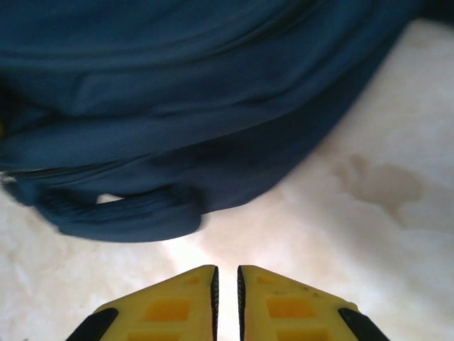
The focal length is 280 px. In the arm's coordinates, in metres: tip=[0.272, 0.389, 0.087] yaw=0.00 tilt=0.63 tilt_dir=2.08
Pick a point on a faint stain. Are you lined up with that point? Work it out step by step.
Faint stain: pixel (383, 181)
Going straight down, the gripper lands at: (270, 245)
Offset right in the image ≈ 0.061 m
Offset up in the image ≈ 0.036 m
Image right, in the arm's axes = (cos(yaw), sin(yaw)) = (cos(0.00), sin(0.00)) = (1.000, 0.000)
Image up, in the arm's axes = (-sin(yaw), cos(yaw)) = (0.000, 1.000)
Move = offset right × image right + offset up × image up = 0.061 × (1.000, 0.000) + 0.036 × (0.000, 1.000) = (0.061, 0.036) m
Goal = tip + move = (0.272, 0.389) + (0.061, 0.036) = (0.333, 0.425) m
Distance to move = √(0.061² + 0.036²) = 0.071 m
Lined up (within 0.02 m)? 0.071 ≥ 0.02, so no
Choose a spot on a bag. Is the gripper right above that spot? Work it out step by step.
Bag: pixel (177, 92)
Going straight down, the gripper lands at: (270, 245)
Offset right in the image ≈ -0.026 m
Offset up in the image ≈ 0.072 m
Image right, in the arm's axes = (cos(yaw), sin(yaw)) = (cos(0.00), sin(0.00)) = (1.000, 0.000)
Image up, in the arm's axes = (-sin(yaw), cos(yaw)) = (0.000, 1.000)
Move = offset right × image right + offset up × image up = -0.026 × (1.000, 0.000) + 0.072 × (0.000, 1.000) = (-0.026, 0.072) m
Goal = tip + move = (0.272, 0.389) + (-0.026, 0.072) = (0.246, 0.461) m
Distance to move = √((-0.026)² + 0.072²) = 0.077 m
Lined up (within 0.02 m)? 0.077 ≥ 0.02, so no
